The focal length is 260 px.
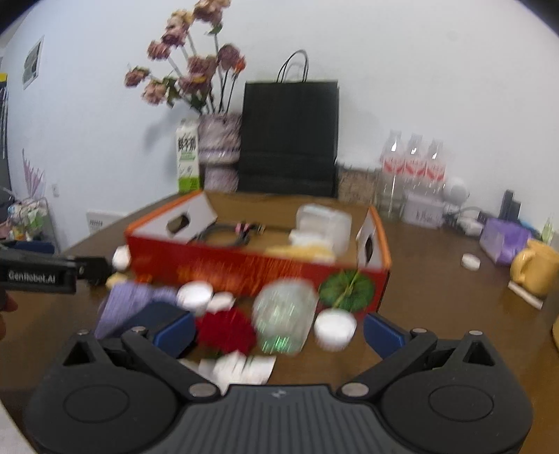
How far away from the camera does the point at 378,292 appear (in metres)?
0.253

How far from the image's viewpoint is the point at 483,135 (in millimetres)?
533

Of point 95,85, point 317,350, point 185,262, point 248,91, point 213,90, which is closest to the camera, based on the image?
point 317,350

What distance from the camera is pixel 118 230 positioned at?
0.496 metres

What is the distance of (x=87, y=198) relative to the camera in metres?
1.086

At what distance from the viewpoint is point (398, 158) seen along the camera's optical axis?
2.018 ft

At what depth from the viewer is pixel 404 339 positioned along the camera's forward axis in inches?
3.53

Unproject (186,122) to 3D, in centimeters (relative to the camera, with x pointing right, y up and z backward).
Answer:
(-29.4, 40.4, -70.2)

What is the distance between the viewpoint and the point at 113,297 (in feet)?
0.826

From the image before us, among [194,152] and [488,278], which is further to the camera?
[194,152]

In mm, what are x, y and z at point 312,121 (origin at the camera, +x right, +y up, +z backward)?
(79, 322, -581)

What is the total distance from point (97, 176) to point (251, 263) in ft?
3.915

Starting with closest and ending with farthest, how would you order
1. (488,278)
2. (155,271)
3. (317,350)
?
(317,350)
(155,271)
(488,278)

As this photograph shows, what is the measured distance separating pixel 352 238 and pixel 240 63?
45.9 centimetres

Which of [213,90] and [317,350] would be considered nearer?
[317,350]

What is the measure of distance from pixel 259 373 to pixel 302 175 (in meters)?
0.541

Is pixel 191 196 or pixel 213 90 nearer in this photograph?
pixel 191 196

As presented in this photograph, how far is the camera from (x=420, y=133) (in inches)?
23.73

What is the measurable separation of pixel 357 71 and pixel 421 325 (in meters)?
0.672

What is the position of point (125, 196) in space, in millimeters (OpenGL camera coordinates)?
(-691, 250, -997)

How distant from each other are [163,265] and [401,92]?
0.722 m

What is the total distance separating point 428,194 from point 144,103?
1038mm

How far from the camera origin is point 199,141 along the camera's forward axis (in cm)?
68.5
